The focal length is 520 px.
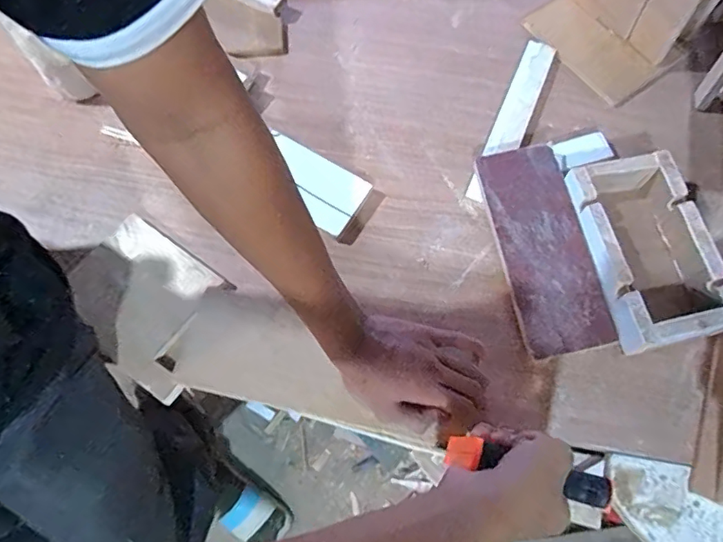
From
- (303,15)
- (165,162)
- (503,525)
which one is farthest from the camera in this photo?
(303,15)

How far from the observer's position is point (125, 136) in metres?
0.660

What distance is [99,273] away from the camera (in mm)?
584

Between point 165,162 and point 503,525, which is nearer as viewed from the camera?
point 503,525

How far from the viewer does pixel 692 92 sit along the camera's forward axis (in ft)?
2.075

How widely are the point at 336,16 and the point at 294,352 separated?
484mm

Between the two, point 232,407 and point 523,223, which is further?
point 232,407

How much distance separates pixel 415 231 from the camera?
1.962 ft

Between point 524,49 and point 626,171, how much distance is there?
0.238 meters

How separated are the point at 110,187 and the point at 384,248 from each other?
1.088 ft

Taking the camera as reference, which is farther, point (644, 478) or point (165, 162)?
point (644, 478)

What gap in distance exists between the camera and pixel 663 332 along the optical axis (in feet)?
1.572

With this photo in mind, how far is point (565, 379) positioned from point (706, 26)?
558mm

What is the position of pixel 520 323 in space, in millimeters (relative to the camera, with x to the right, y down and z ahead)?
(170, 56, 542)

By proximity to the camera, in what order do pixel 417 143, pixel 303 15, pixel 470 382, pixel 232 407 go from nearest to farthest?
1. pixel 470 382
2. pixel 417 143
3. pixel 303 15
4. pixel 232 407

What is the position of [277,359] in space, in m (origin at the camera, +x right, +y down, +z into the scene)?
(-0.080, 0.086, 0.511)

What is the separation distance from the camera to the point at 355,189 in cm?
60.6

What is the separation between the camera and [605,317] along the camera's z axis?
20.61 inches

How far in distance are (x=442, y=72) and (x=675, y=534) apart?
58.6 cm

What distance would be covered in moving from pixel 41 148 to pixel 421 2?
525 millimetres

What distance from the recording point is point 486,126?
64.9cm

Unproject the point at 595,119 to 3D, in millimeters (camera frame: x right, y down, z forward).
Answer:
(299, -193, 640)

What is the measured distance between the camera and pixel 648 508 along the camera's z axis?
47.3 cm
